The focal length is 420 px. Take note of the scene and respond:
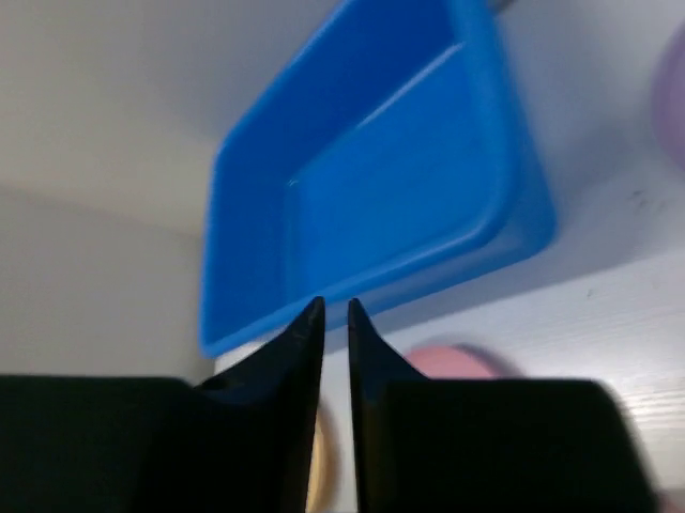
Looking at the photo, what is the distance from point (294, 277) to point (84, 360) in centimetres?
45.4

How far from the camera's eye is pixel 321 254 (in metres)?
0.658

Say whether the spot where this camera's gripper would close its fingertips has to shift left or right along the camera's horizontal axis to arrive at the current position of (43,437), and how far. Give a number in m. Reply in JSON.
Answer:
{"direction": "left", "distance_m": 0.017}

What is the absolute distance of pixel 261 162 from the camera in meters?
0.731

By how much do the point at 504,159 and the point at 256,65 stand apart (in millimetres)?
445

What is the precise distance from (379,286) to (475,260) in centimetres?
9.0

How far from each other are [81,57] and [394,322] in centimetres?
53.6

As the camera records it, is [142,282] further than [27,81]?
Yes

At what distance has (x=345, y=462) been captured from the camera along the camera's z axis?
0.528 metres

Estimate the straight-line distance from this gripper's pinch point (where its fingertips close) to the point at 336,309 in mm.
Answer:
282

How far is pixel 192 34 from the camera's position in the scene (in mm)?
533

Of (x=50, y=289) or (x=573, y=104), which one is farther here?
(x=50, y=289)

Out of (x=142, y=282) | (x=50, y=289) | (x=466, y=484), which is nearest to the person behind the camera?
(x=466, y=484)

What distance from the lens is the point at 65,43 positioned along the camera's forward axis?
0.529 meters

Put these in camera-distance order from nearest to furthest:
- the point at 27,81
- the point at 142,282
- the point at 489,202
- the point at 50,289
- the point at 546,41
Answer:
the point at 489,202
the point at 546,41
the point at 27,81
the point at 50,289
the point at 142,282

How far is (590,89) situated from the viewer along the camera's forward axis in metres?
0.384

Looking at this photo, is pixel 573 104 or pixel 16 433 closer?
pixel 16 433

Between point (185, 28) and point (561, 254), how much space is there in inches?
20.16

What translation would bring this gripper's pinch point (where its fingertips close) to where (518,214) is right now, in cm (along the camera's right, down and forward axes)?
(13.2, -4.9, 16.7)

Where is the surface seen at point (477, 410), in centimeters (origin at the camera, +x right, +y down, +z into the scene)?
(1.0, 1.2, 3.2)

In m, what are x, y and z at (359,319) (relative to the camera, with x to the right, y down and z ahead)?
(0.002, 0.019, 0.124)

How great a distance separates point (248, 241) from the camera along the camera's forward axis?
0.702 metres

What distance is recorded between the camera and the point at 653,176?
329 mm

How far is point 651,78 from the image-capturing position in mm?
345

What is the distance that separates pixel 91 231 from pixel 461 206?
2.610ft

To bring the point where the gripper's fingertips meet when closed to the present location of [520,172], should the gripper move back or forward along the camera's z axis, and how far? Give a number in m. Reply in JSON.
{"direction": "forward", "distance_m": 0.122}

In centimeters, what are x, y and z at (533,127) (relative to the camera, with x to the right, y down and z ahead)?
(18.3, -12.7, 42.0)
